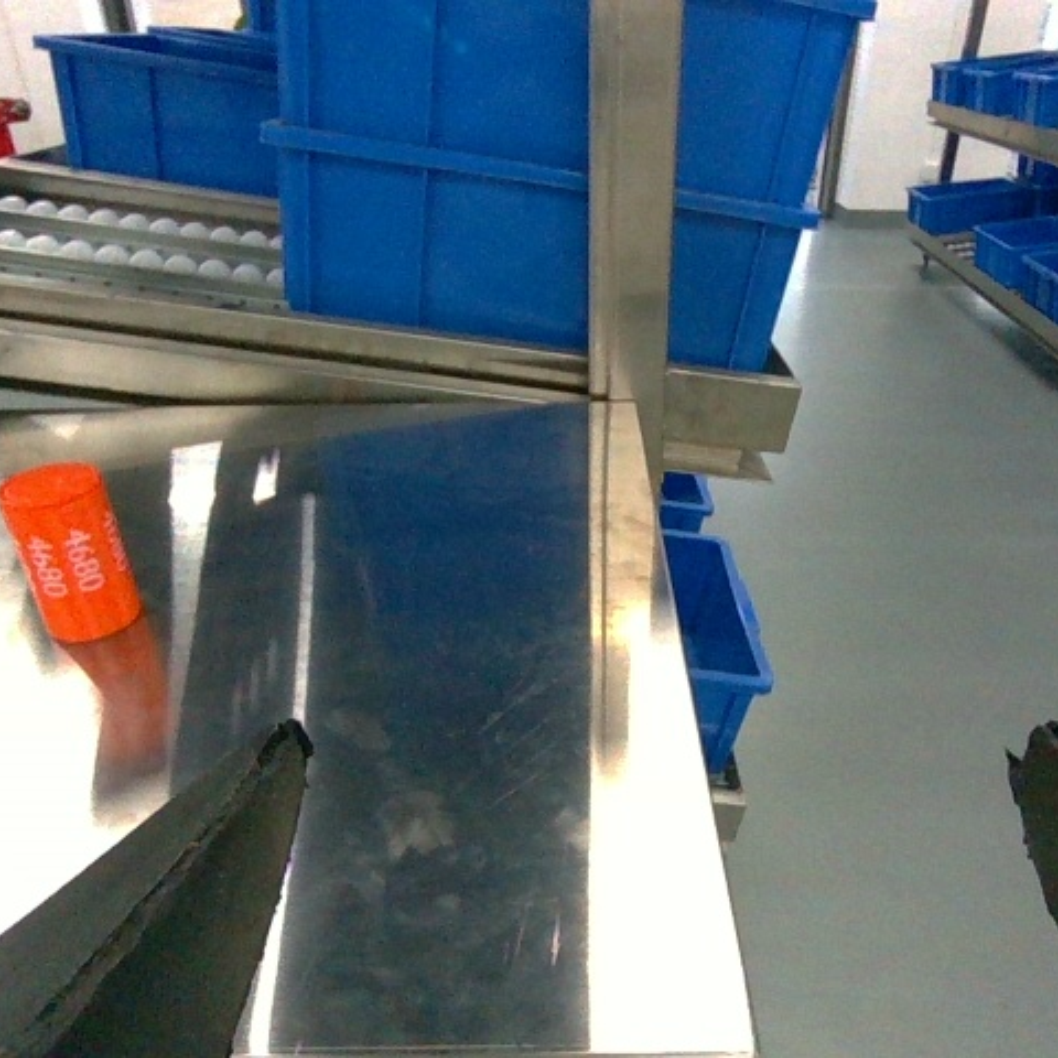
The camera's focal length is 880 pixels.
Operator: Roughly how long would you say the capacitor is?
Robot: approx. 3.7 in
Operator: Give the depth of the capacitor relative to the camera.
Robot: approx. 17.1 in
